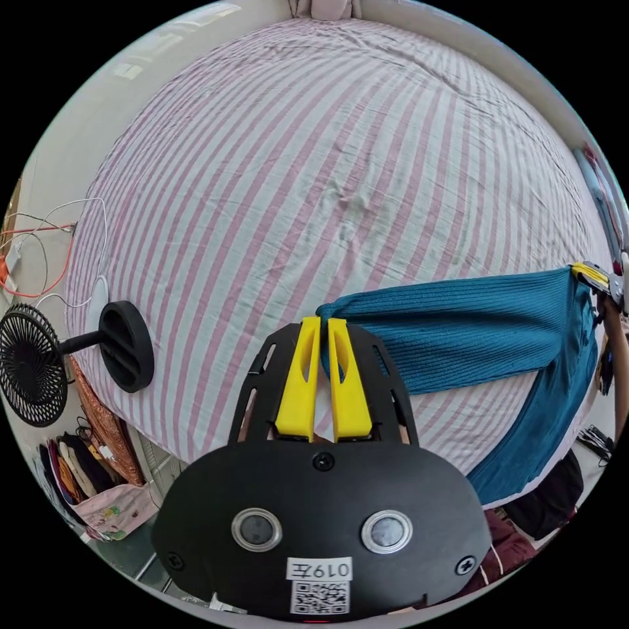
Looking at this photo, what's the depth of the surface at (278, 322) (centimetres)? Roughly 22.0 centimetres.
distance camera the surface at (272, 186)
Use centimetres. I'd estimate 19.5 centimetres.
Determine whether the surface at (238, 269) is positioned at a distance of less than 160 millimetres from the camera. no
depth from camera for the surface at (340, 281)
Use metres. Around 0.215 metres.
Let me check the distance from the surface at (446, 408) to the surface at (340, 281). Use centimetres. Roughly 27.2 centimetres.
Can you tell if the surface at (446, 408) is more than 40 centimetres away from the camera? no
